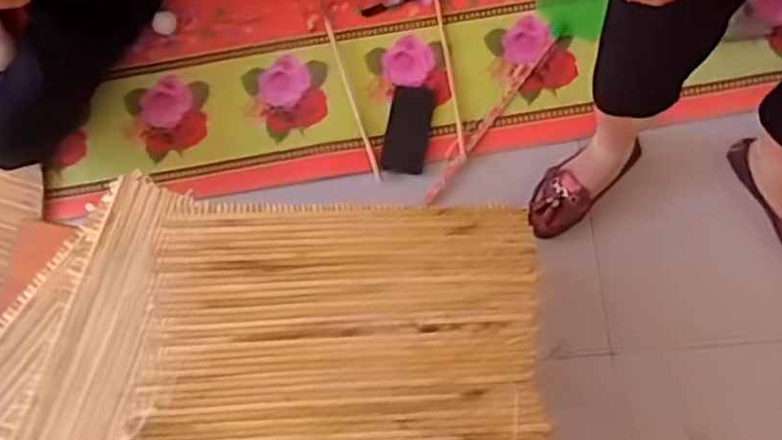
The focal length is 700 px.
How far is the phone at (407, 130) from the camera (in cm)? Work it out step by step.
Edge pixels: (415, 86), (401, 174)
Physical size across the line of sight ~ 16.8 cm
Size in pixels = sqrt((415 - 401)**2 + (174 - 86)**2) = 89 px
Depth = focal length * physical size / size in pixels = 700 * 16.8 / 89 = 132.1 cm
